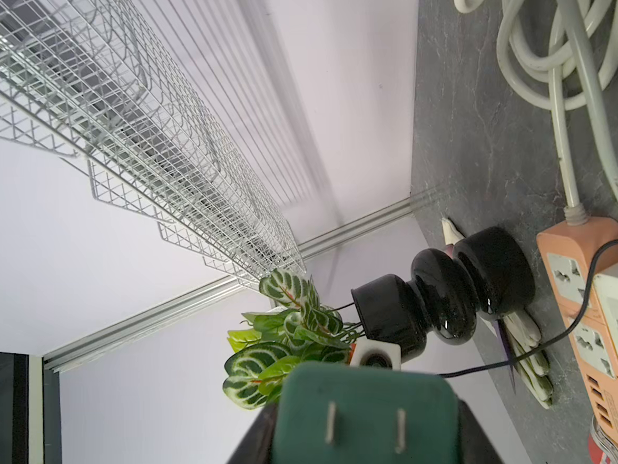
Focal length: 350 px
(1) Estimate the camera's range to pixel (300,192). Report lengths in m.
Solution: That's 0.702 m.
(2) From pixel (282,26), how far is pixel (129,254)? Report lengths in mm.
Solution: 474 mm or so.
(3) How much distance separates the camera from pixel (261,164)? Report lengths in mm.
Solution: It's about 603 mm away.
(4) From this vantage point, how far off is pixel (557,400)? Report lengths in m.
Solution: Its depth is about 0.390 m.
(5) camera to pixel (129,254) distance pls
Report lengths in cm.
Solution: I'd estimate 68.7 cm.
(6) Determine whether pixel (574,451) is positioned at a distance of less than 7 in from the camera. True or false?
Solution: false
